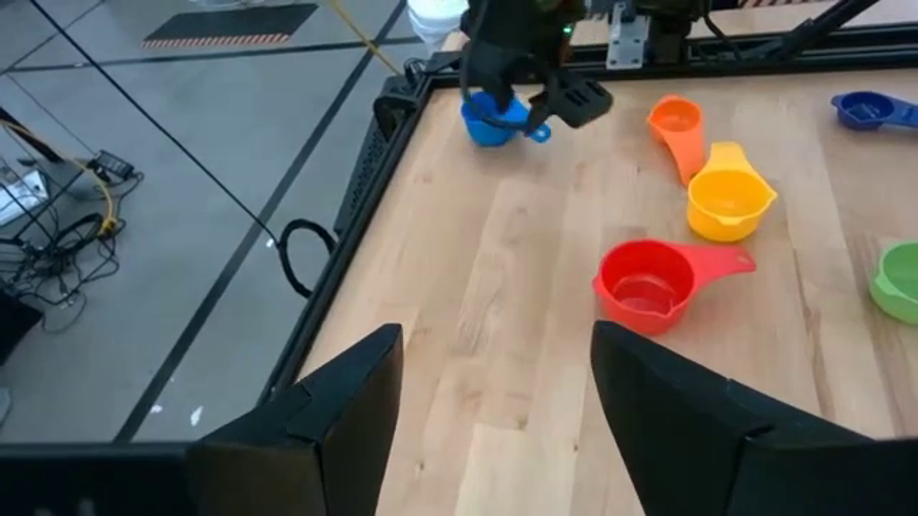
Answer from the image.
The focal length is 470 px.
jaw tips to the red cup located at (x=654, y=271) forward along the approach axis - 34.2 centimeters
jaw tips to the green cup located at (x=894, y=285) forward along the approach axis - 26.0 centimeters
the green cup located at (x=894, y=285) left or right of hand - right
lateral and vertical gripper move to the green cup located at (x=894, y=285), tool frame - right: 35.1 centimeters, down: 9.4 centimeters
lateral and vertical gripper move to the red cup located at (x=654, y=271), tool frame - right: 18.4 centimeters, down: 11.3 centimeters
